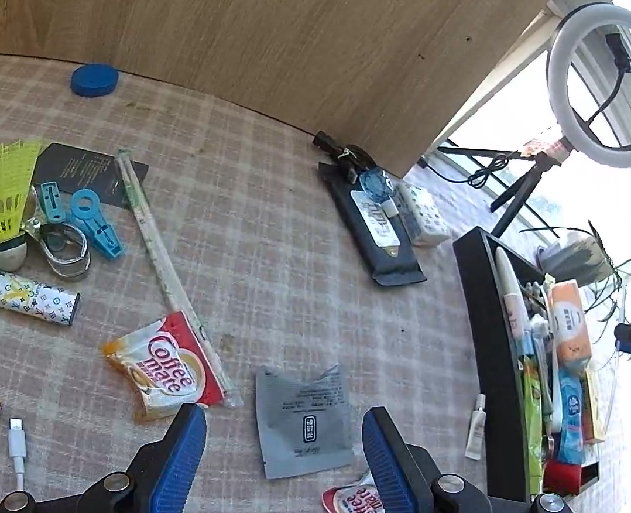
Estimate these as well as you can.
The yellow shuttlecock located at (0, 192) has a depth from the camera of 15.6 centimeters.
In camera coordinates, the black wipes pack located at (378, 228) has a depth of 36.2 centimeters.
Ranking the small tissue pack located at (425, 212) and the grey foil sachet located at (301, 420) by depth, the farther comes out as the small tissue pack.
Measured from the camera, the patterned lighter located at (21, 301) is 16.1 centimeters away.
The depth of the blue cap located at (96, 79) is 27.6 centimeters.
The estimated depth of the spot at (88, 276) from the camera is 20.1 centimeters.
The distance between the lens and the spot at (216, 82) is 36.0 centimeters.
